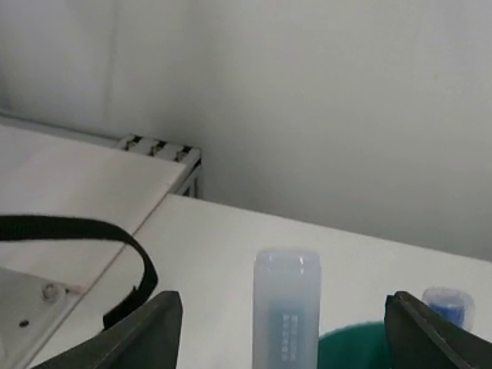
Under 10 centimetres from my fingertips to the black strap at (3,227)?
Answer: No
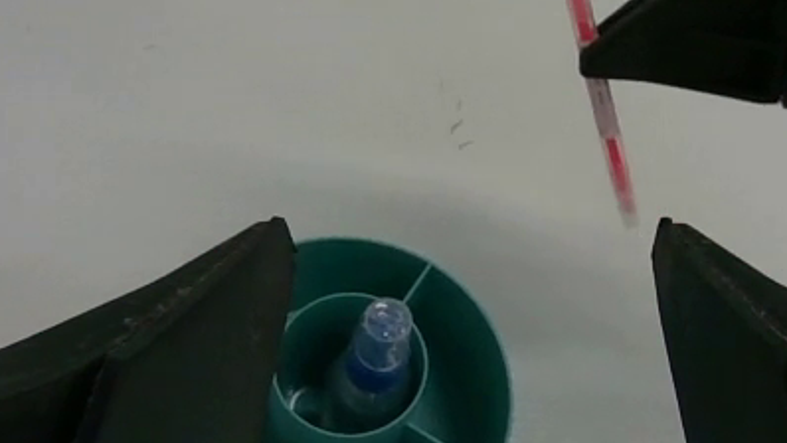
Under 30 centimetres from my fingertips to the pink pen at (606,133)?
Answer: Yes
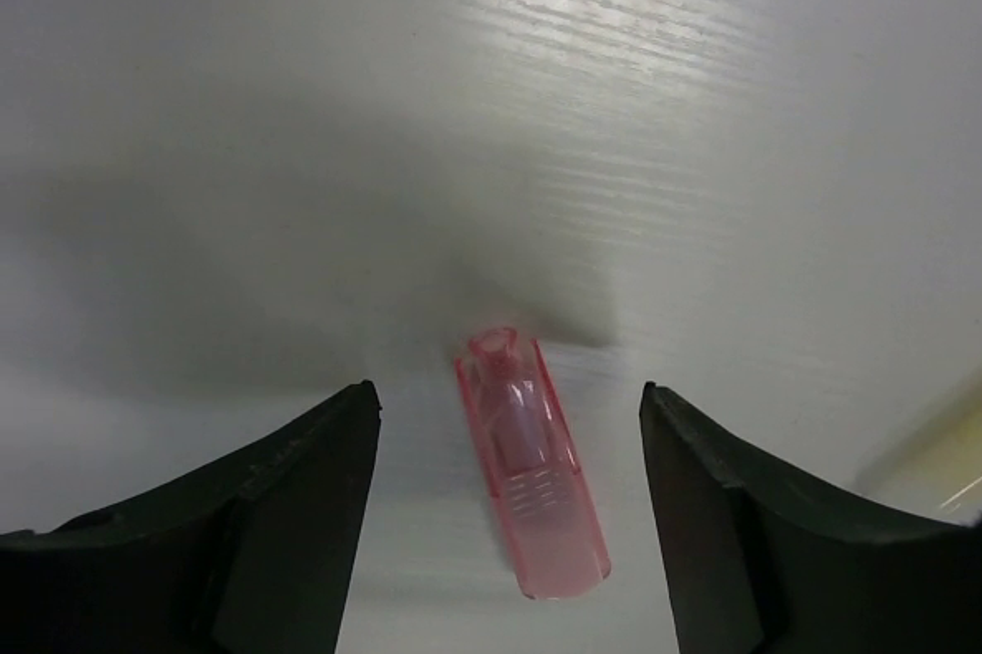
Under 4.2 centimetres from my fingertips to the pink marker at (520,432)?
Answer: Yes
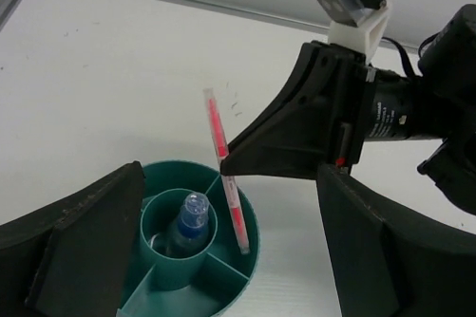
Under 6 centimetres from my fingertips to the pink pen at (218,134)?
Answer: No
